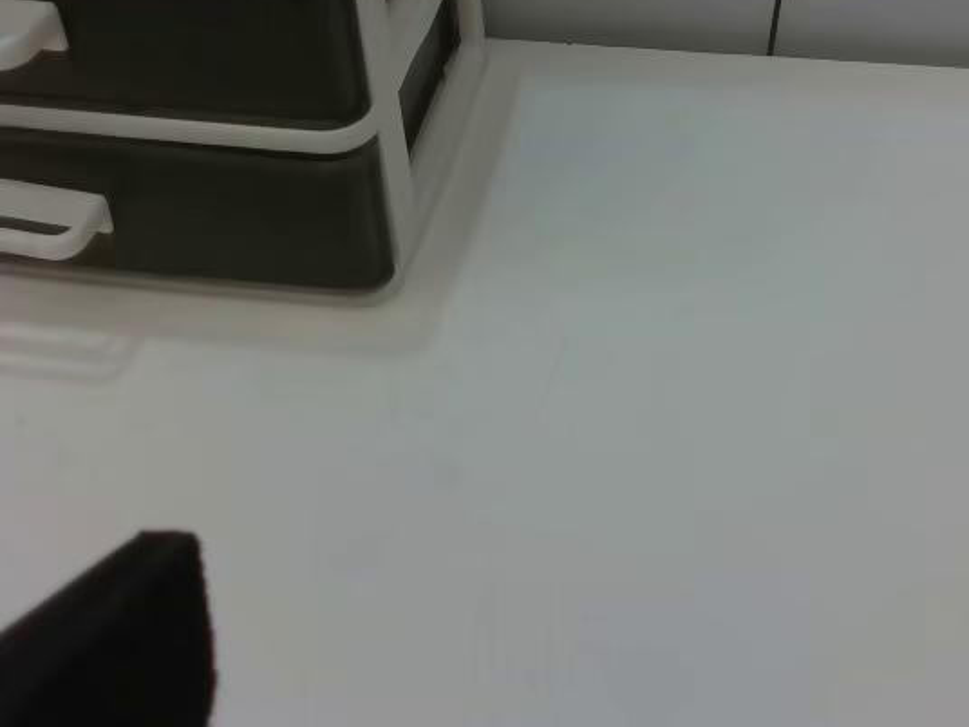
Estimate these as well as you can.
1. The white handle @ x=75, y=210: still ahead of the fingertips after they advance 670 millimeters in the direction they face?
nope
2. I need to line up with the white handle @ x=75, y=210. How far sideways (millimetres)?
left by 220 millimeters
